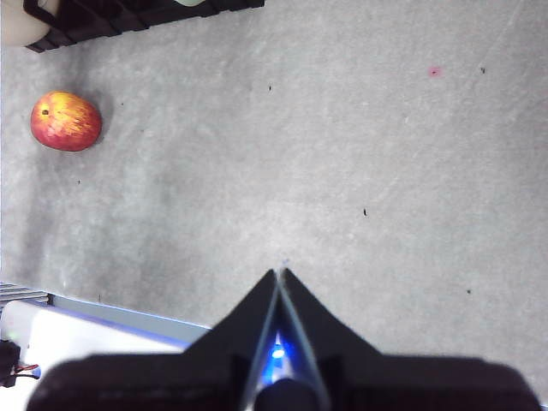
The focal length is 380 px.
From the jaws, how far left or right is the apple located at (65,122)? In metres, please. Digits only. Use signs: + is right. -0.255
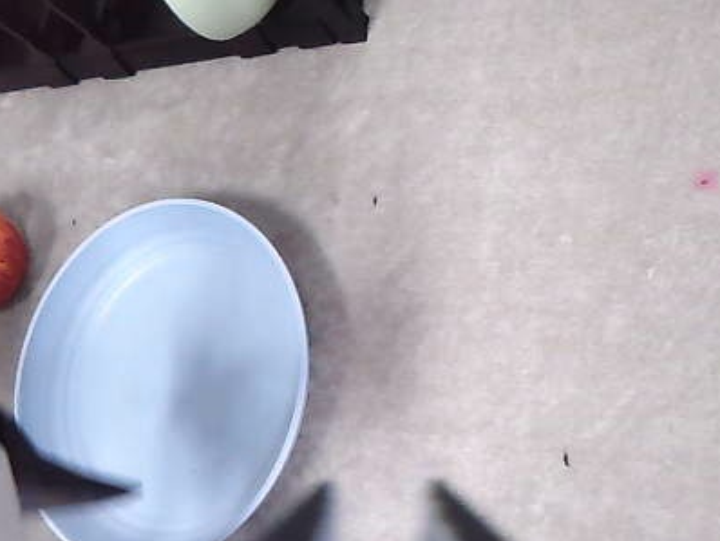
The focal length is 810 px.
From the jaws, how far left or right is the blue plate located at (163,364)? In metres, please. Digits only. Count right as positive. -0.126
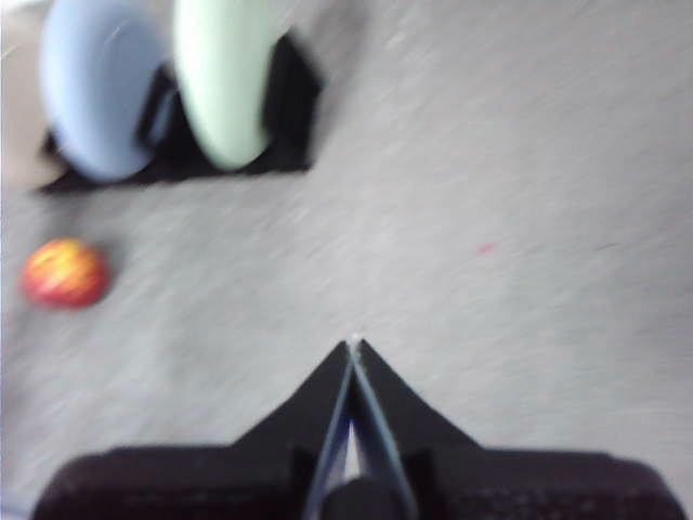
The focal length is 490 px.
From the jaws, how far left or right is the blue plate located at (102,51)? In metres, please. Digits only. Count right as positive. -0.230
